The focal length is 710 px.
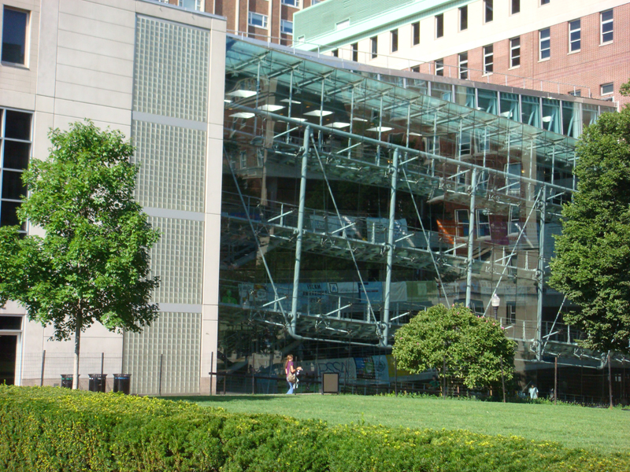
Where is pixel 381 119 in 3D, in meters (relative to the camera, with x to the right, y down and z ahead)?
(3.14, -5.48, 33.34)

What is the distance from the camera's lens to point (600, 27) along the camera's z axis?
1772 inches

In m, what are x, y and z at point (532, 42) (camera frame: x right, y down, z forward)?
(14.78, -13.12, 48.00)

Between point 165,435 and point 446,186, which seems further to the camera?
point 446,186

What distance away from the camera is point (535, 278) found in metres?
36.7

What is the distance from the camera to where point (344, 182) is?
3272 cm

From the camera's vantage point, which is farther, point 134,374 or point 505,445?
point 134,374

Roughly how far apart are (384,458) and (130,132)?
21048mm

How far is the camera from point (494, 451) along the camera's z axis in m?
5.86

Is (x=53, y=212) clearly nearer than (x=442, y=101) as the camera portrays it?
Yes

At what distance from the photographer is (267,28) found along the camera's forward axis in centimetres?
6344

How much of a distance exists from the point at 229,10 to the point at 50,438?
56.0m

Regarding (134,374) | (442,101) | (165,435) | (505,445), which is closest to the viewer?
(505,445)

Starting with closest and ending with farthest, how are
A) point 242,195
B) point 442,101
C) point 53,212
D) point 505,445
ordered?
point 505,445 → point 53,212 → point 242,195 → point 442,101

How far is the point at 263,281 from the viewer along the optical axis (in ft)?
95.6

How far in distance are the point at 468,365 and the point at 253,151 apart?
39.6ft

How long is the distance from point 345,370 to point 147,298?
1462 centimetres

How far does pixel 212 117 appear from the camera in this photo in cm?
2695

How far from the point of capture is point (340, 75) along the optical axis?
103ft

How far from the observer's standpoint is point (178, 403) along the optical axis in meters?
10.3

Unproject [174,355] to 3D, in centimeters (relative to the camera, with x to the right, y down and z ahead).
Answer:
(-496, 421, 2494)

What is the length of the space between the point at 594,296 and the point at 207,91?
17.6m

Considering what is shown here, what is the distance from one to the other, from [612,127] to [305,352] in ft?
53.2
